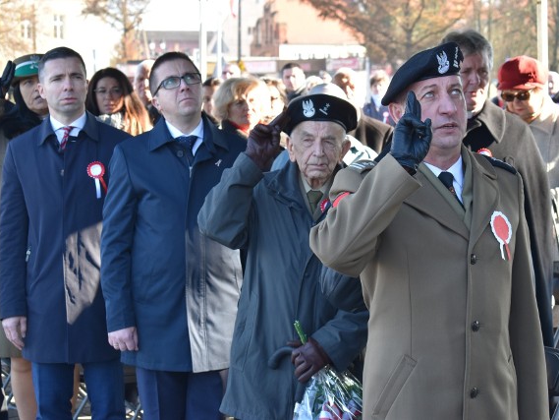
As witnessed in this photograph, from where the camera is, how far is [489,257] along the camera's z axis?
2936mm

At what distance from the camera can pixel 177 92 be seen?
15.4 feet

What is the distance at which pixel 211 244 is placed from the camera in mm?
4542

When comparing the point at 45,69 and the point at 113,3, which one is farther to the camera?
the point at 113,3

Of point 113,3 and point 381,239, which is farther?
point 113,3

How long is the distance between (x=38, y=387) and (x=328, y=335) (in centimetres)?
190

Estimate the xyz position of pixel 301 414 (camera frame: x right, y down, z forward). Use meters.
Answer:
(0.07, 0.68, 3.50)

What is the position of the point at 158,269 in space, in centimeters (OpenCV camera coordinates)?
(-52, 26, 453)

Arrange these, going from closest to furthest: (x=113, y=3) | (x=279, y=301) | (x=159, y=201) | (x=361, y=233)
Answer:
(x=361, y=233) < (x=279, y=301) < (x=159, y=201) < (x=113, y=3)

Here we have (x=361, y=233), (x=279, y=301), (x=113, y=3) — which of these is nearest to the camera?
(x=361, y=233)

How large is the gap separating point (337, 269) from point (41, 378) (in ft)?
8.34

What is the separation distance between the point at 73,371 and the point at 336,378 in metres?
1.92

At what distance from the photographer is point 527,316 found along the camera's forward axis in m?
3.10

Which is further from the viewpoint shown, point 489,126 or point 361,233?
point 489,126

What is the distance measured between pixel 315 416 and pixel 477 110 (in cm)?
156

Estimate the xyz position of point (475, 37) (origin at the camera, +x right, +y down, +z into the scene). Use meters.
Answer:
(0.83, -0.73, 4.45)

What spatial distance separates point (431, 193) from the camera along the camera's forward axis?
2.93 meters

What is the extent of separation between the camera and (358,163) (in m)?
3.03

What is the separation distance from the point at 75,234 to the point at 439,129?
8.03ft

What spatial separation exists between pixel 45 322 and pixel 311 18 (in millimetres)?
61027

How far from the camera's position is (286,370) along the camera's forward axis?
3.77m

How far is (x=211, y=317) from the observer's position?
15.0 ft

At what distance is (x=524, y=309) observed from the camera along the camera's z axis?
310 centimetres
